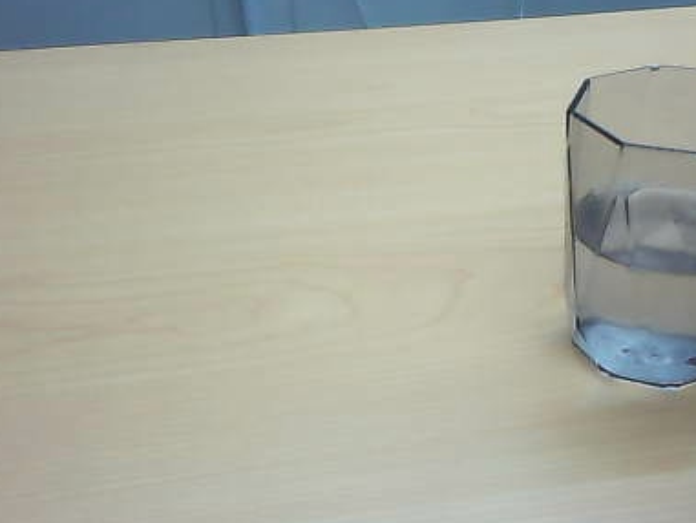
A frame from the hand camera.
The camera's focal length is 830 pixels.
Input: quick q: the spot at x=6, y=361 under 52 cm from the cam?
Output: yes
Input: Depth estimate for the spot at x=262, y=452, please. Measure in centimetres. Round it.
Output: ~31 cm
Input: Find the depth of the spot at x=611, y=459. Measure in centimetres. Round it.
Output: ~29 cm
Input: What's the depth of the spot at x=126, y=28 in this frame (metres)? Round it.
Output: ~1.86 m
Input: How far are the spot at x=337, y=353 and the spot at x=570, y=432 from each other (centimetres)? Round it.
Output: ~10 cm
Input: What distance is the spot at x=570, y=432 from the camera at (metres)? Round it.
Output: ~0.30 m
